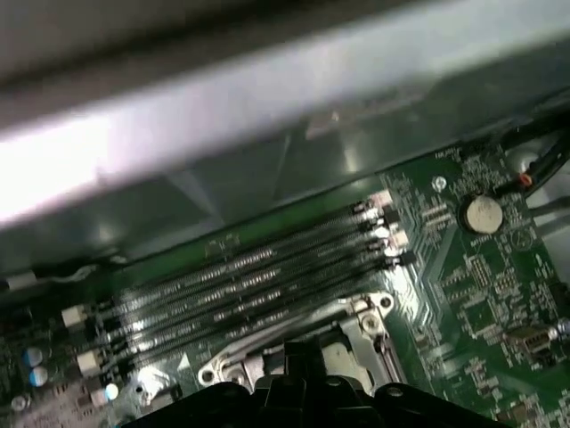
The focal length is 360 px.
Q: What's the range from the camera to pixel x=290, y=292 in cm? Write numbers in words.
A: seventeen centimetres
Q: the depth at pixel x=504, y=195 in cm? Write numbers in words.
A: nineteen centimetres
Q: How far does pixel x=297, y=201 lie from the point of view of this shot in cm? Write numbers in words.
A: eighteen centimetres
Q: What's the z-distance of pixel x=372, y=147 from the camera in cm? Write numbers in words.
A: twelve centimetres
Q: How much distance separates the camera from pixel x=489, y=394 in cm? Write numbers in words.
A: eighteen centimetres
